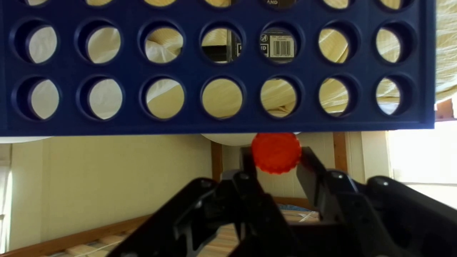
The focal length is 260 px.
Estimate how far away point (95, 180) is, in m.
1.406
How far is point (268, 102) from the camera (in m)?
1.277
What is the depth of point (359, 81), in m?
0.168
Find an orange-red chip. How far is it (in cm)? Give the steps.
Location: (276, 148)
Edge pixels: (276, 133), (276, 173)
Span in pixels = 173 - 133 = 40 px
Real span ≈ 2.5 cm
Distance = focal length · real span / span in pixels = 260 · 2.5 / 40 = 16.2 cm
